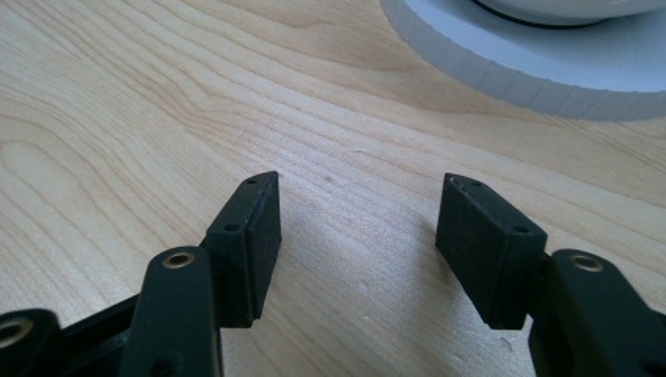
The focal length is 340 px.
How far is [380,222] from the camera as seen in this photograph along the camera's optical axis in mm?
111

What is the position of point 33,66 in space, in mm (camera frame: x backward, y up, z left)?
(-146, 53, 128)

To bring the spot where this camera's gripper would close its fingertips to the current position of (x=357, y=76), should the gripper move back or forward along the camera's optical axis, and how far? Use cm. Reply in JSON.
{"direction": "forward", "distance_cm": 3.1}

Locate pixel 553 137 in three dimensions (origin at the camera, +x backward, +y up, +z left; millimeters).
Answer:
(-129, 20, -84)

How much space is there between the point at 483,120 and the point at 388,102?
0.122 ft

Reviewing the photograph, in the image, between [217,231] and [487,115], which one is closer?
[217,231]

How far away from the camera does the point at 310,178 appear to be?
4.69 inches

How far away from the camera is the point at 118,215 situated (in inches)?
4.38

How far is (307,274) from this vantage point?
0.336ft

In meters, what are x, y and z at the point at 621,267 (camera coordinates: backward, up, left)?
(-0.104, -0.024, -0.089)

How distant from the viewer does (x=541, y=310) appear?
67mm

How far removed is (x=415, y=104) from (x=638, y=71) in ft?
0.273

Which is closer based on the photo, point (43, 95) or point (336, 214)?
point (336, 214)

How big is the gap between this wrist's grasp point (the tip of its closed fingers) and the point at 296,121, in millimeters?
45

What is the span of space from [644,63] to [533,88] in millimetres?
45

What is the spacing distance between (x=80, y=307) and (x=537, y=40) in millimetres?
186

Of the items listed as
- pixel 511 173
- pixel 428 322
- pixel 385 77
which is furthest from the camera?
pixel 385 77

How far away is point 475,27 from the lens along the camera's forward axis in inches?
5.51

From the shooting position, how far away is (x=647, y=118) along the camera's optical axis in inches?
5.22

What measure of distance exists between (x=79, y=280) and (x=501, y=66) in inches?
6.31

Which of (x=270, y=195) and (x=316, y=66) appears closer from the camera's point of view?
(x=270, y=195)

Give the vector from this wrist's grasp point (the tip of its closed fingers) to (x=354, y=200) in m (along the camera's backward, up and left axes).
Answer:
(-0.003, 0.005, 0.001)

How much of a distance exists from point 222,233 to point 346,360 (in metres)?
0.051

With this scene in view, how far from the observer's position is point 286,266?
0.340ft

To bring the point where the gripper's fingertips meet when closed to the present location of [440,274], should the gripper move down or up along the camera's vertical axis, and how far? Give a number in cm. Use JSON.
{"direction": "down", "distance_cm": 1.7}

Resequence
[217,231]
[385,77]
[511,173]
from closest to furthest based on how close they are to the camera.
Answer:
[217,231], [511,173], [385,77]

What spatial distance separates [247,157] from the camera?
0.404ft
